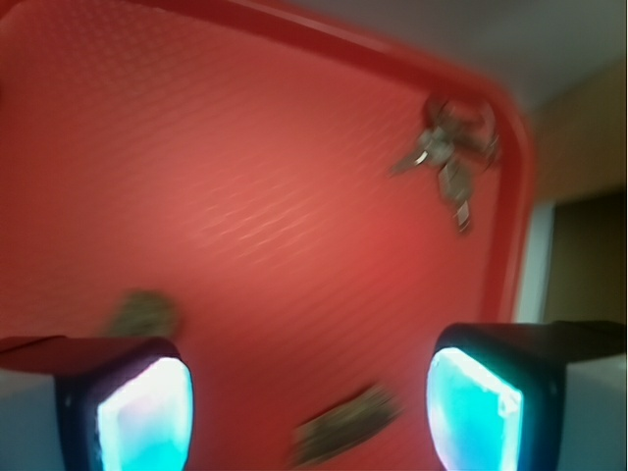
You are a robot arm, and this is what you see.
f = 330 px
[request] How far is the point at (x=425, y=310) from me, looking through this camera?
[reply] 0.218 meters
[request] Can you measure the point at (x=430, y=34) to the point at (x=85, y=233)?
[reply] 0.259 meters
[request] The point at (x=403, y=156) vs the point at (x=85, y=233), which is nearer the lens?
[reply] The point at (x=85, y=233)
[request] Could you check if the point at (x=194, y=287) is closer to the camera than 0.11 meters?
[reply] Nope
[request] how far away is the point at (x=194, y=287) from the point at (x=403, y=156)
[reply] 0.166 meters
